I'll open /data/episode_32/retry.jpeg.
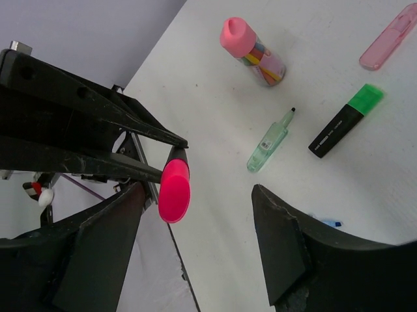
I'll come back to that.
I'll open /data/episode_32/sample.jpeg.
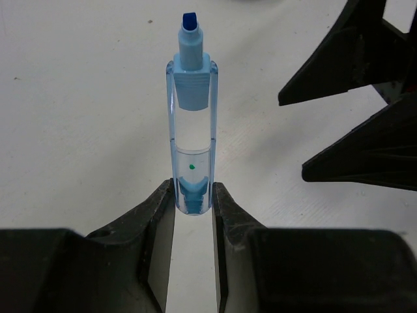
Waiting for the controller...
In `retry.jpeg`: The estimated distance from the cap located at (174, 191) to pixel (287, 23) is 416 millimetres.
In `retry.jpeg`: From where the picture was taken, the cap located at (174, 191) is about 126 millimetres away.
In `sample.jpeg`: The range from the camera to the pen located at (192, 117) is 131 millimetres.
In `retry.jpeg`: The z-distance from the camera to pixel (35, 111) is 174 millimetres.
